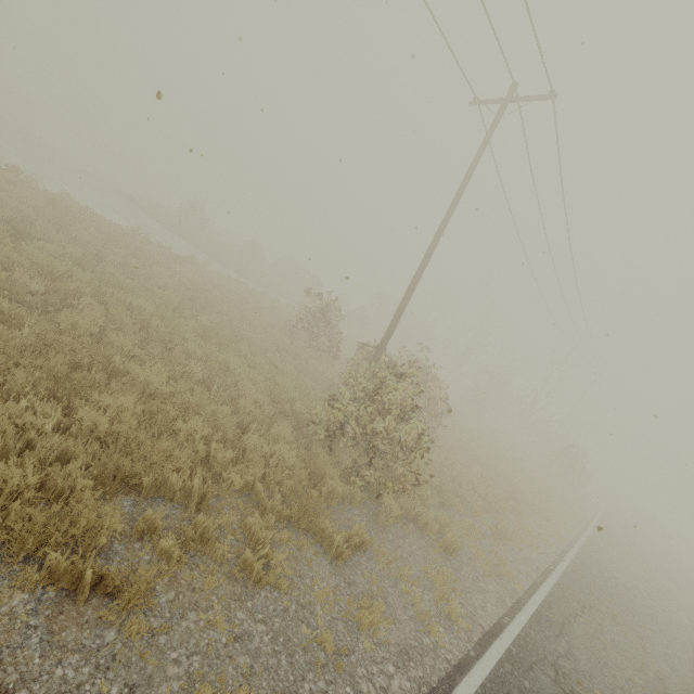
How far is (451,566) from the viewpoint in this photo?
23.6 ft

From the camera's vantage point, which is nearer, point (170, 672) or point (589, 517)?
point (170, 672)

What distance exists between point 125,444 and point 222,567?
2.14 meters

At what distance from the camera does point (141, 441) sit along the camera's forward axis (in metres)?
5.10

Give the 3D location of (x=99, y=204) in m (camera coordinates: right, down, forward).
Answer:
(-13.99, -8.05, 19.59)

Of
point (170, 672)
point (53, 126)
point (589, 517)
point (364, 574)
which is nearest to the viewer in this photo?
point (170, 672)

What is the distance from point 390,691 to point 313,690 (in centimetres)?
106

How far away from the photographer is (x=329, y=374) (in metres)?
13.8

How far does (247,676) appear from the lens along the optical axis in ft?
10.9

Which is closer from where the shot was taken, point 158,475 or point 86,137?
point 158,475

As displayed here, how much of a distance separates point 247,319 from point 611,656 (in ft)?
45.1

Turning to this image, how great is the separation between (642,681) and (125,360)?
40.2 feet

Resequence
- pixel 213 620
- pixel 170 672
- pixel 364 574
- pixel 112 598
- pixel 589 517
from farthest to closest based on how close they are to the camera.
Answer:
pixel 589 517 > pixel 364 574 > pixel 213 620 > pixel 112 598 > pixel 170 672

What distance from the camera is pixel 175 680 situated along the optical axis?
9.78 feet

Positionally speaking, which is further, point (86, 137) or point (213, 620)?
point (86, 137)

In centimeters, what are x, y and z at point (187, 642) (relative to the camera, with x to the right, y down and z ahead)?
(-151, 279, 328)

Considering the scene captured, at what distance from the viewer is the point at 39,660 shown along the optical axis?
103 inches

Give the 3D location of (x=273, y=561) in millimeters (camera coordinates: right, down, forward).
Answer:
(-893, 2613, 4234)

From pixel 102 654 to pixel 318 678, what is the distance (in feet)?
7.03

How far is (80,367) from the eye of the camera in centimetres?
594

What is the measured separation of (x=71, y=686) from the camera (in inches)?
102

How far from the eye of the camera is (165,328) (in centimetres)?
808
